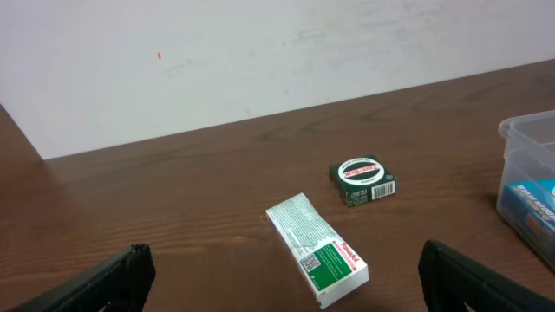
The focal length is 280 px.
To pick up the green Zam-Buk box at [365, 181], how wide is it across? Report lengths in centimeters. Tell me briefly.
Approximately 6.5cm.
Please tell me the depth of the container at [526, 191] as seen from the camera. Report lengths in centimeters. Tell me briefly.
Roughly 25.2cm from the viewpoint.
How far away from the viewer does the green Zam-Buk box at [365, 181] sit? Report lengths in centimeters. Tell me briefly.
I'd say 33.4cm.
